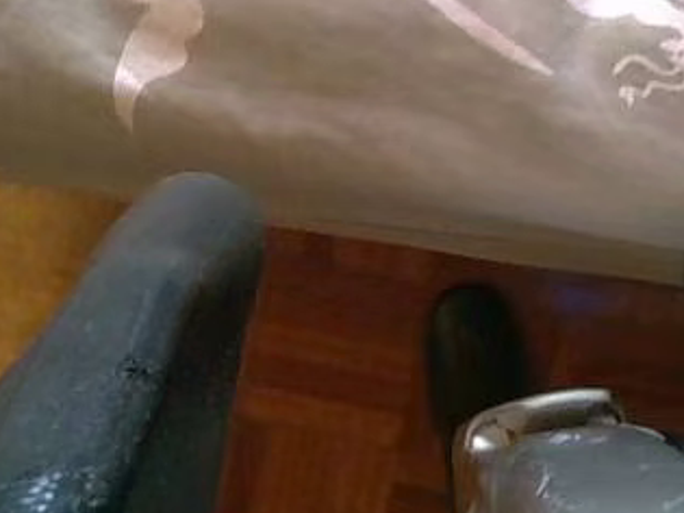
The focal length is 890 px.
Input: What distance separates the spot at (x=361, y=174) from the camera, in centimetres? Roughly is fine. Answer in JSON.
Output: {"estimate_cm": 26}
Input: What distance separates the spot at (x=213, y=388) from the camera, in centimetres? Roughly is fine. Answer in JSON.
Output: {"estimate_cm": 8}
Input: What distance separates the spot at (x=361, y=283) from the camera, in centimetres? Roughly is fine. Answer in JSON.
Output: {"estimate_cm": 67}
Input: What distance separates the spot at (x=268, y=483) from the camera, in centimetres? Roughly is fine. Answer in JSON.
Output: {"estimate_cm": 71}
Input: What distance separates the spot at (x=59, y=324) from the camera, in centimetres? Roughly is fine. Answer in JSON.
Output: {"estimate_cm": 7}
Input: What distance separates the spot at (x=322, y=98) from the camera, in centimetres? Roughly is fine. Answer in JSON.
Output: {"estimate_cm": 25}
